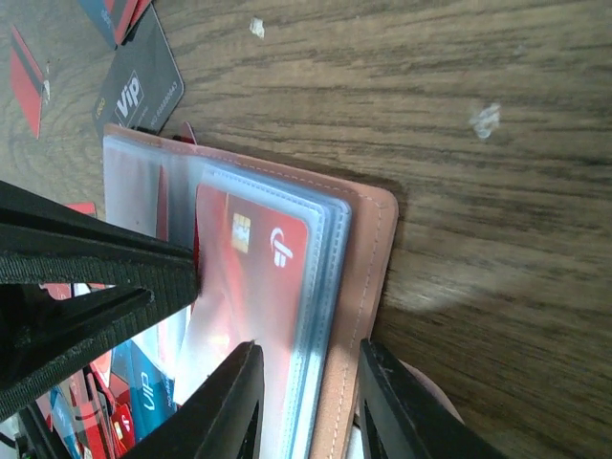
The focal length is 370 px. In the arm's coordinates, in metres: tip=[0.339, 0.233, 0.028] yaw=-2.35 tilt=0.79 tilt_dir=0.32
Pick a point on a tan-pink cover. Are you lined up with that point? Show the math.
Tan-pink cover: pixel (373, 205)
Spot straight below the gripper: (321, 358)
Error right in the image ≈ 0.012 m
Error up in the image ≈ 0.040 m
Image right, in the arm's axes = (cos(yaw), sin(yaw)) = (cos(-2.35), sin(-2.35)) = (-0.703, -0.711)
Image up, in the arm's axes = (-sin(yaw), cos(yaw)) = (0.711, -0.703)
Move = error right * image right + error up * image up = 0.012 * (-0.703, -0.711) + 0.040 * (0.711, -0.703) = (0.020, -0.037) m
Target = tip + move = (0.339, 0.233) + (0.020, -0.037) = (0.359, 0.196) m
Length of the move = sqrt(0.020^2 + (-0.037)^2) = 0.042 m
Lined up (within 0.02 m)? 0.042 >= 0.02, so no
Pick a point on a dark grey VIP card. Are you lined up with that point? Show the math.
Dark grey VIP card: pixel (143, 88)
Spot straight below the gripper: (321, 358)
Error right in the image ≈ -0.109 m
Error up in the image ≈ 0.089 m
Image right, in the arm's axes = (cos(yaw), sin(yaw)) = (cos(-2.35), sin(-2.35)) = (-0.703, -0.711)
Image up, in the arm's axes = (-sin(yaw), cos(yaw)) = (0.711, -0.703)
Move = error right * image right + error up * image up = -0.109 * (-0.703, -0.711) + 0.089 * (0.711, -0.703) = (0.140, 0.015) m
Target = tip + move = (0.339, 0.233) + (0.140, 0.015) = (0.479, 0.248) m
Length of the move = sqrt(0.140^2 + 0.015^2) = 0.141 m
Lined up (within 0.02 m)? 0.141 >= 0.02, so no
